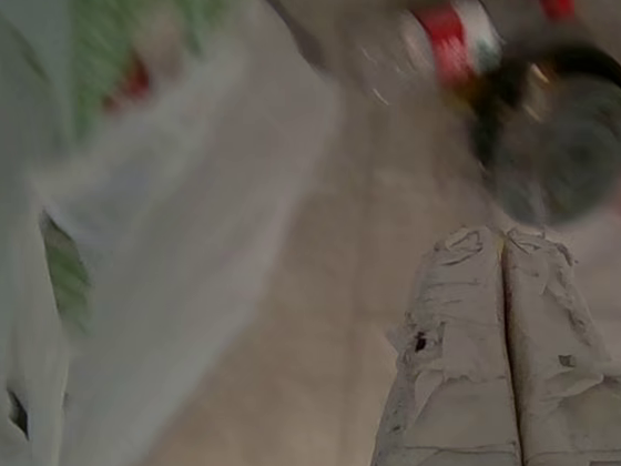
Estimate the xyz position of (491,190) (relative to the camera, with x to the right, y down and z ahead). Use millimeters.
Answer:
(176, -42, 689)

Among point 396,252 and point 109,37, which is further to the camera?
point 396,252

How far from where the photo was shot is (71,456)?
2.252ft

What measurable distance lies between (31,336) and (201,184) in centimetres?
19.2

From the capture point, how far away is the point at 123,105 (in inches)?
24.63

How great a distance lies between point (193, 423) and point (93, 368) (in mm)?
104

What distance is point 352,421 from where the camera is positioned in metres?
0.733

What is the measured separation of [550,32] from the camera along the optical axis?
2.199ft

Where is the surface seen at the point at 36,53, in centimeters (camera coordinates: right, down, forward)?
(-20.5, -13.5, 60.8)

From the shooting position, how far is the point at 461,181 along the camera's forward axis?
694 millimetres

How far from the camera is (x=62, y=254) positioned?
64.6 centimetres

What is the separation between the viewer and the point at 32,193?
623mm

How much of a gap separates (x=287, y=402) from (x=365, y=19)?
36.6 centimetres

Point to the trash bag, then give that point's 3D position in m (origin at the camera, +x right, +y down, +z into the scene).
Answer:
(89, 183), at (-0.177, -0.038, 0.633)

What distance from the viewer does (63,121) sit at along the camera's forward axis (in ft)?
2.035

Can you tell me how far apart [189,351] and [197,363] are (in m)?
0.014
